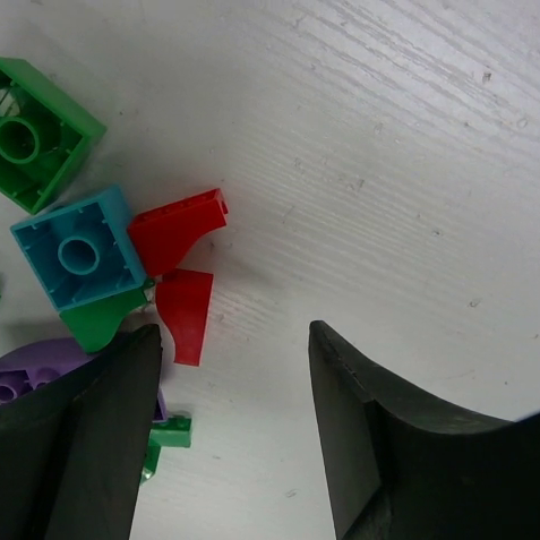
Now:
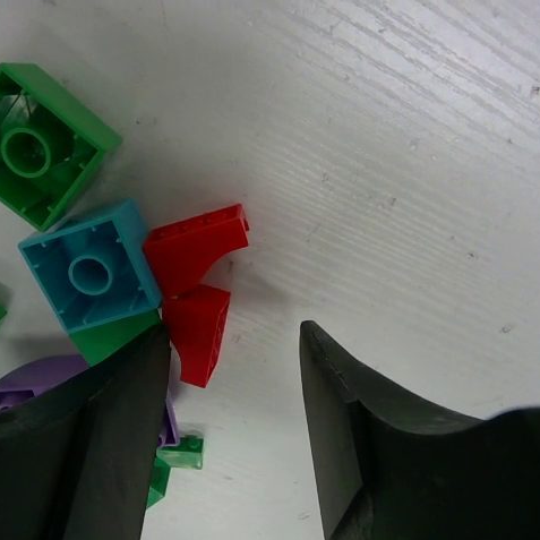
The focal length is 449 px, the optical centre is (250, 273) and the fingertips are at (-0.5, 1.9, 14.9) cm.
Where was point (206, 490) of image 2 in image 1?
[195, 470]
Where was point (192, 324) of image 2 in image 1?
[178, 305]
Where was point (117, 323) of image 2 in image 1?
[104, 301]
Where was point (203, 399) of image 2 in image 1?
[190, 378]
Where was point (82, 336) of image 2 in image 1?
[71, 315]
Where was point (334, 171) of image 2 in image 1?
[305, 156]
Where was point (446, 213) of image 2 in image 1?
[411, 193]
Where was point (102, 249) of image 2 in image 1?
[89, 231]
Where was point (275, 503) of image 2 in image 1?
[263, 481]
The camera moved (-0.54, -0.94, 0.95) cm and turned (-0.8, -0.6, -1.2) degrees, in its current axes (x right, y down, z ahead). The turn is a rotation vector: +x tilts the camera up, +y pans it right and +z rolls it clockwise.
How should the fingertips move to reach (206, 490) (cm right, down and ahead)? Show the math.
Match in image 1: (195, 470)
Lens distortion: small
With the camera's turn undone = (195, 470) rotated by (0.8, 0.6, 1.2) degrees = (196, 461)
Disparity in y = 461 - 490 = -29 px
Pixels from centre = 461 - 273 = 188 px
Depth = (focal length * move down - pixels from centre * move ahead) / disparity = (449 * (-0.94) - 188 * 0.95) / (-29) = (-422.06 - 178.6) / (-29) = -600.66 / (-29) = 20.7 cm
Right of the camera = (x - centre x) * depth / focal length = (206 - 250) * 20.7 / 449 = -2.0 cm
Down from the camera = (y - centre y) * depth / focal length = (490 - 273) * 20.7 / 449 = 10.0 cm
From the fingertips = (right, down, depth) - fingertips = (-2.0, 10.0, 20.7) - (-0.5, 1.9, 14.9) = (-1.5, 8.1, 5.8) cm
Is that point where the fingertips would close? no
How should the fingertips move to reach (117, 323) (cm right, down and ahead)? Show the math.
Match in image 1: (104, 301)
Lens distortion: small
With the camera's turn undone = (104, 301) rotated by (0.8, 0.6, 1.2) degrees = (109, 292)
Disparity in y = 292 - 323 = -31 px
Pixels from centre = 292 - 273 = 19 px
Depth = (focal length * move down - pixels from centre * move ahead) / disparity = (449 * (-0.94) - 19 * 0.95) / (-31) = (-422.06 - 18.05) / (-31) = -440.11 / (-31) = 14.2 cm
Right of the camera = (x - centre x) * depth / focal length = (117 - 250) * 14.2 / 449 = -4.2 cm
Down from the camera = (y - centre y) * depth / focal length = (323 - 273) * 14.2 / 449 = 1.6 cm
From the fingertips = (right, down, depth) - fingertips = (-4.2, 1.6, 14.2) - (-0.5, 1.9, 14.9) = (-3.7, -0.3, -0.7) cm
Is that point where the fingertips would close? maybe
